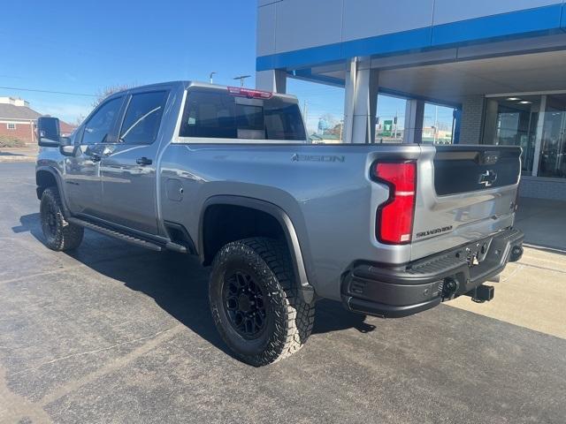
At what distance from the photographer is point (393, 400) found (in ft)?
9.48

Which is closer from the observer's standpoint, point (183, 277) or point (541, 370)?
point (541, 370)

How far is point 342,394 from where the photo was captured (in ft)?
9.66

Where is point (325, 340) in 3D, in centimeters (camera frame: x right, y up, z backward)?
(34, -105, -375)

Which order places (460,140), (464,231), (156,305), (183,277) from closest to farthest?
(464,231)
(156,305)
(183,277)
(460,140)

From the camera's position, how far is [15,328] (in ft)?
12.5

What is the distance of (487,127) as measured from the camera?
48.9ft

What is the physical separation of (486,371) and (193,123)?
3185mm

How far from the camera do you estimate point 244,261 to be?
319cm

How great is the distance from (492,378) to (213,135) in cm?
312

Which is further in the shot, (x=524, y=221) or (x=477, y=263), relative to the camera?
(x=524, y=221)

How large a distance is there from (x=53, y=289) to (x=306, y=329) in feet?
9.86

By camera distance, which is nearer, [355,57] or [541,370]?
[541,370]

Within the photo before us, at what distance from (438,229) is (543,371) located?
1.52m

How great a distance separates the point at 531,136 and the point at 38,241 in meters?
13.6

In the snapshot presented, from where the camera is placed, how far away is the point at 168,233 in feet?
13.6

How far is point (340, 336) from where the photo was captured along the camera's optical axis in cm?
382

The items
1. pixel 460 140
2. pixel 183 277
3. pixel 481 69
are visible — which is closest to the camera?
pixel 183 277

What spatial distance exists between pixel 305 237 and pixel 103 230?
296 centimetres

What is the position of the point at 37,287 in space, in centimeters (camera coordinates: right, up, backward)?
(-258, -79, -482)

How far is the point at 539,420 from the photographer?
8.96 ft

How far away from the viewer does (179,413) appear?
2.71m

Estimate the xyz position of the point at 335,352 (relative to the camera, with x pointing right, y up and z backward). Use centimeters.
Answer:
(41, -109, -353)
